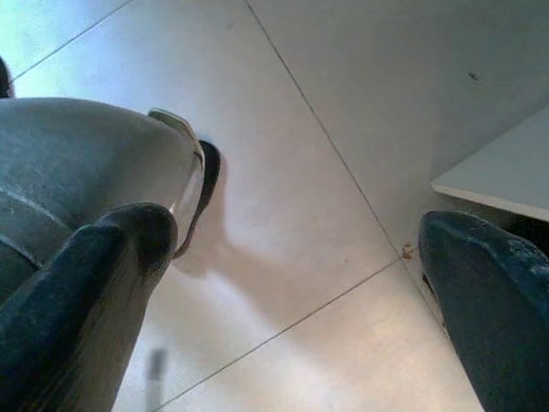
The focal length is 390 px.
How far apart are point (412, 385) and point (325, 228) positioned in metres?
0.320

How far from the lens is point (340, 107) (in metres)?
0.590

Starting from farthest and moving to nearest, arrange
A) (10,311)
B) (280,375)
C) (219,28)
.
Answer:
(280,375)
(219,28)
(10,311)

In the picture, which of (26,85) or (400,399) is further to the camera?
(400,399)

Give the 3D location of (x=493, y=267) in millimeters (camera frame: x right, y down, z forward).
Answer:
(39, 11, 70)

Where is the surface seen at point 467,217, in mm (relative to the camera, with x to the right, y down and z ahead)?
(43, 3, 87)

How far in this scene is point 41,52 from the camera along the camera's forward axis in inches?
21.70

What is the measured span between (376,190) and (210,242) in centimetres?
27.9

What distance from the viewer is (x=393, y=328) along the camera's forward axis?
2.150 feet

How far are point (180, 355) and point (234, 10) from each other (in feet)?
1.805

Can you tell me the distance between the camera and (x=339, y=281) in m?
0.641

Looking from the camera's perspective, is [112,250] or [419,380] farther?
[419,380]

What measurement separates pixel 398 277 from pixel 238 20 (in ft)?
1.561

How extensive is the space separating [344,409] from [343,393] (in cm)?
3.1

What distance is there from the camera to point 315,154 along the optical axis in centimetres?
60.1

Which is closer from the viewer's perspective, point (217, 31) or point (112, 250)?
point (112, 250)

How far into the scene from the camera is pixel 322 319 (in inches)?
25.54

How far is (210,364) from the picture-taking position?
2.145ft

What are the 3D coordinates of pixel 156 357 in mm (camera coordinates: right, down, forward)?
(-197, 252, 645)

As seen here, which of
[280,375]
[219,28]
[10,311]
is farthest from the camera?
[280,375]

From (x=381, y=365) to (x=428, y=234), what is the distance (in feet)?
2.130

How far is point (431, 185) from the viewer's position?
0.626 metres

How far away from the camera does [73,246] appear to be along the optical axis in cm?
7.0
